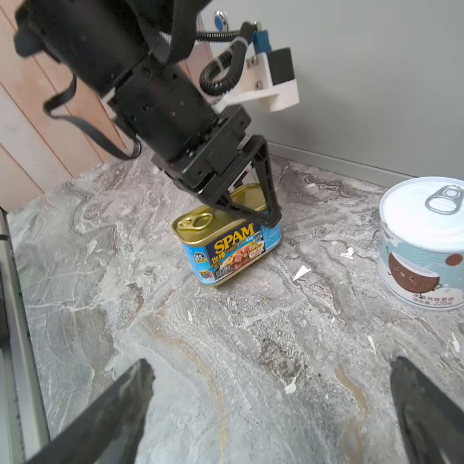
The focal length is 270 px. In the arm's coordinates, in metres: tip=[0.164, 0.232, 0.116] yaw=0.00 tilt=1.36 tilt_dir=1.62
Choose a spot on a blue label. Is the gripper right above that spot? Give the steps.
Blue label: pixel (232, 250)
Spot straight below the gripper: (310, 452)
Error right in the image ~ -0.048 m
Error up in the image ~ 0.130 m
Image right, in the arm's axes = (cos(yaw), sin(yaw)) = (cos(0.00), sin(0.00)) = (1.000, 0.000)
Image up, in the arm's axes = (-sin(yaw), cos(yaw)) = (0.000, 1.000)
Move = error right * image right + error up * image up = -0.048 * (1.000, 0.000) + 0.130 * (0.000, 1.000) = (-0.048, 0.130) m
New position = tip + move = (0.164, 0.232) + (-0.048, 0.130) = (0.116, 0.362) m
Length of the move = sqrt((-0.048)**2 + 0.130**2) = 0.139 m
Lined up (within 0.02 m)? 0.139 >= 0.02, so no
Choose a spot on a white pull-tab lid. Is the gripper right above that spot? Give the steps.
White pull-tab lid: pixel (440, 241)
Spot straight below the gripper: (310, 452)
Error right in the image ~ 0.104 m
Error up in the image ~ 0.082 m
Image right, in the arm's axes = (cos(yaw), sin(yaw)) = (cos(0.00), sin(0.00)) = (1.000, 0.000)
Image up, in the arm's axes = (-sin(yaw), cos(yaw)) = (0.000, 1.000)
Move = error right * image right + error up * image up = 0.104 * (1.000, 0.000) + 0.082 * (0.000, 1.000) = (0.104, 0.082) m
New position = tip + move = (0.164, 0.232) + (0.104, 0.082) = (0.268, 0.314) m
Length of the move = sqrt(0.104**2 + 0.082**2) = 0.132 m
Lined up (within 0.02 m)? 0.132 >= 0.02, so no
